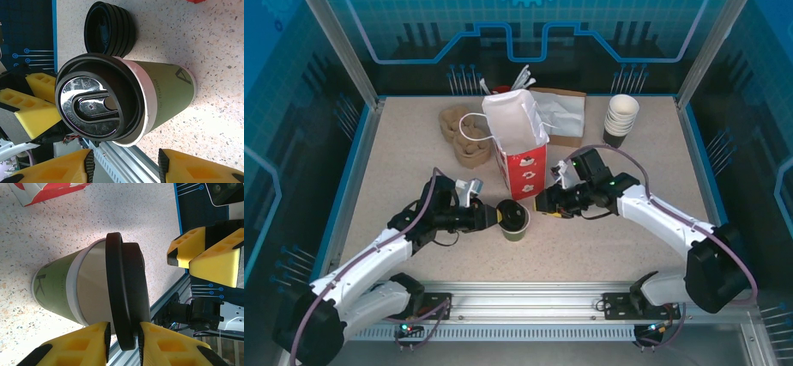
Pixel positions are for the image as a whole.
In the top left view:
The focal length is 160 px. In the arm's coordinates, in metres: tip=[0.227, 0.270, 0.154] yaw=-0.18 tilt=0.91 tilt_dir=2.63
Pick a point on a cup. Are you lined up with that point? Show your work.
Cup: pixel (168, 94)
Where the gripper would land if lowered vertically: (225, 109)
Gap right in the image ≈ -0.025 m
Gap up in the image ≈ 0.024 m
Image right, in the arm's axes = (cos(yaw), sin(yaw)) = (cos(-0.18), sin(-0.18)) = (0.984, -0.179)
Image up, in the arm's axes = (-sin(yaw), cos(yaw)) = (0.179, 0.984)
Move = gap right · image right + gap up · image up = -0.025 · (0.984, -0.179) + 0.024 · (0.179, 0.984) = (-0.020, 0.028) m
New position = tip + move = (0.227, 0.270) + (-0.020, 0.028) = (0.207, 0.298) m
Length of the move = √((-0.020)² + 0.028²) = 0.034 m
Lined up (within 0.02 m)? 0.034 ≥ 0.02, so no
